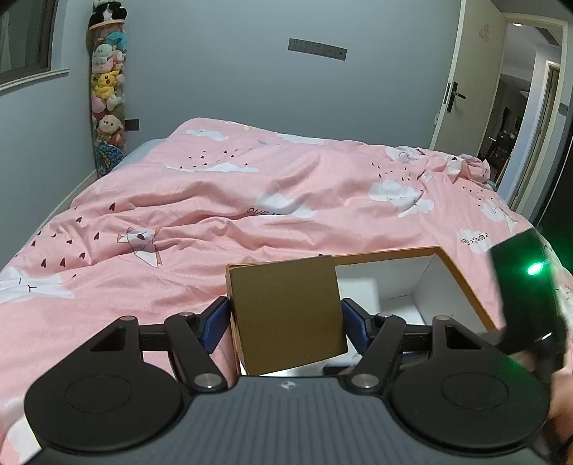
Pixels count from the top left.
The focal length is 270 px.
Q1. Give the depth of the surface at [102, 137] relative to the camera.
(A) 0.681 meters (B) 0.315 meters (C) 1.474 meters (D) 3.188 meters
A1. C

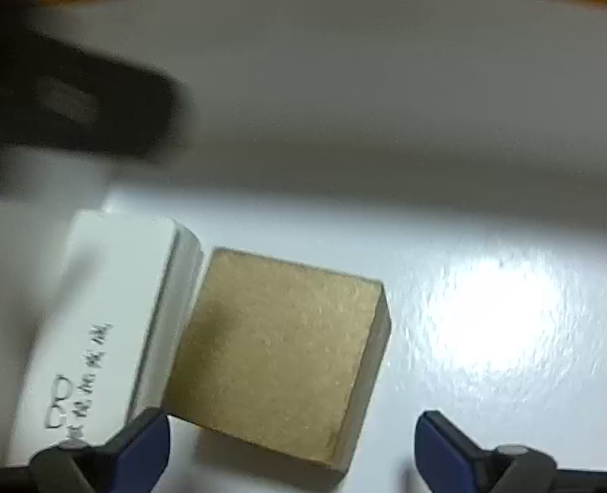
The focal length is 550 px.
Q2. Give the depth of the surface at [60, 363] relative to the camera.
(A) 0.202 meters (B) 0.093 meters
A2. A

